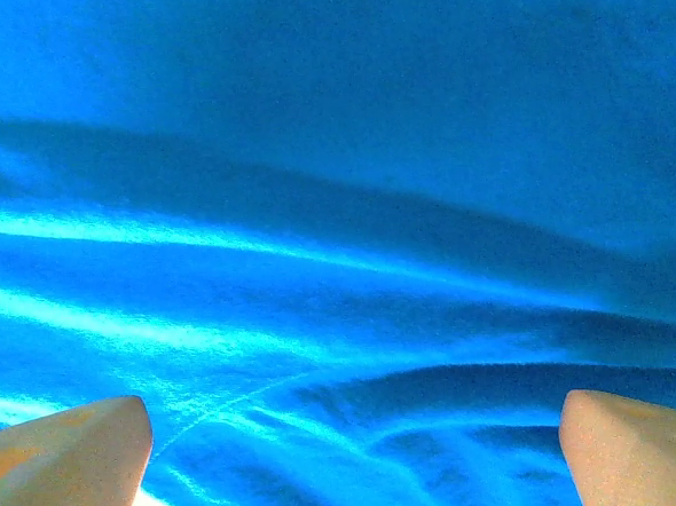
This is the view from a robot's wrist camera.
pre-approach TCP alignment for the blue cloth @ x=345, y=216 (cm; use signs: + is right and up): 0, 4
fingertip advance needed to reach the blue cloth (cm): 2
